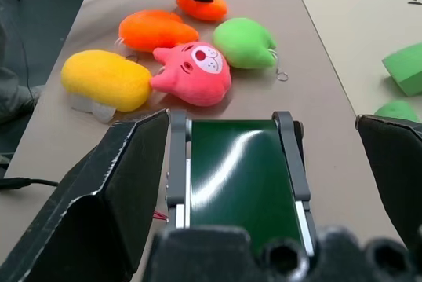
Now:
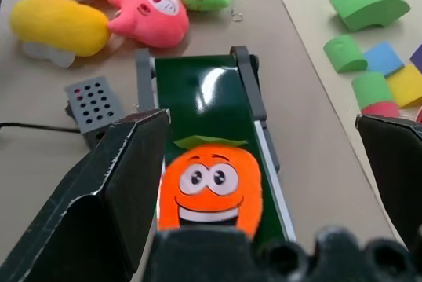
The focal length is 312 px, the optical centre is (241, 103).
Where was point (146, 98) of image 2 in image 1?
[177, 164]
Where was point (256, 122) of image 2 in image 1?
[297, 203]
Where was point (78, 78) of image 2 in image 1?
hidden
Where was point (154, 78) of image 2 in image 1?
[188, 142]
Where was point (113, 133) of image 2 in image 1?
on the gripper
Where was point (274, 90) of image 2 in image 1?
[319, 159]
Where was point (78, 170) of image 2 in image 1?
on the gripper
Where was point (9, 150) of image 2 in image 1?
[34, 206]
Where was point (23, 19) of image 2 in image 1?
[72, 72]
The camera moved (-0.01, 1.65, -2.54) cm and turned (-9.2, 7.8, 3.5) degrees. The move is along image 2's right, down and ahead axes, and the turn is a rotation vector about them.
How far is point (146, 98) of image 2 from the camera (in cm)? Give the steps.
Same point in image 1: (177, 164)
Lens distortion: small
With the camera's turn undone = (177, 164) rotated by (9.2, -7.8, -3.5) degrees = (135, 120)
Parallax in y = 120 − 98 = 22 px
Pixels from centre = 120 − 103 = 17 px
Depth = (focal length × move down − pixels from centre × move ahead) / parallax = (312 × 1.65 − 17 × (-2.54)) / 22 = (514.8 − (-43.18)) / 22 = 557.98 / 22 = 25.4 cm
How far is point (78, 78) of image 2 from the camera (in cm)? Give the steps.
Same point in image 1: hidden, so can't triangulate
Depth ≈ 33.3 cm
